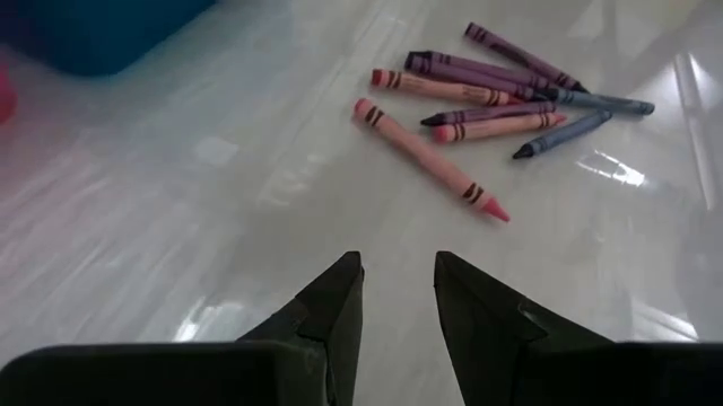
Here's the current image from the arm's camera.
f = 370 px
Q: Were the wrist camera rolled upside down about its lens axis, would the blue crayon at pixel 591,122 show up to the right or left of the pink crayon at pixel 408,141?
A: left
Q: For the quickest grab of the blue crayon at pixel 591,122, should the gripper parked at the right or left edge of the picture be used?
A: right
